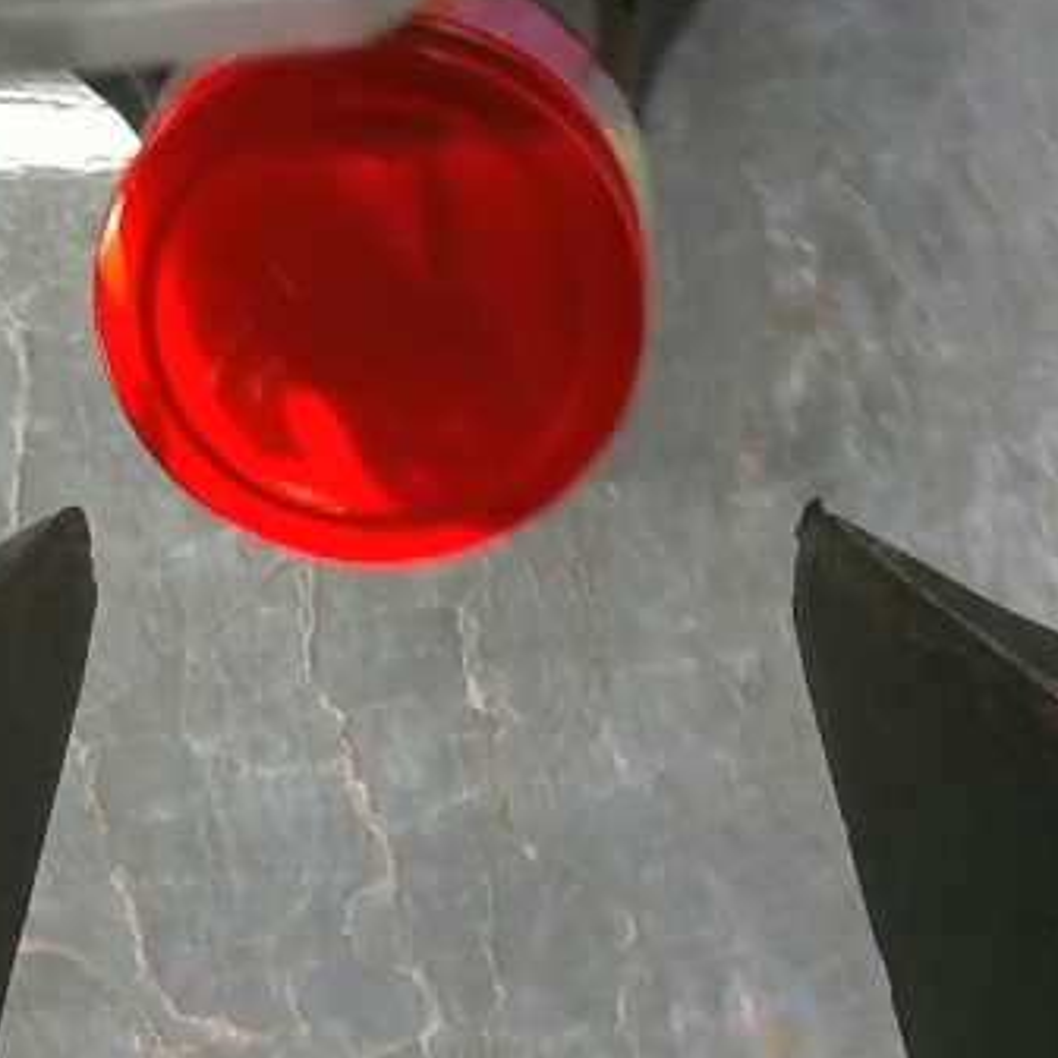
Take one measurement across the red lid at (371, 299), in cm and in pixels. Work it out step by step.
Physical size ≈ 6.1 cm
Edge pixels: (107, 365), (642, 232)
Size in pixels = sqrt((642 - 107)^2 + (365 - 232)^2) = 551 px
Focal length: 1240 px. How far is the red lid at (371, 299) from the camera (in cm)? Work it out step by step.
Distance = focal length * physical size / size in pixels = 1240 * 6.1 / 551 = 13.7 cm
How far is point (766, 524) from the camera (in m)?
0.301
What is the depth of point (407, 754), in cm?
32.3
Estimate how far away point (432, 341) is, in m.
0.138
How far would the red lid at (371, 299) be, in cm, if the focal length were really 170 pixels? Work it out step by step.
Distance = focal length * physical size / size in pixels = 170 * 6.1 / 551 = 1.9 cm
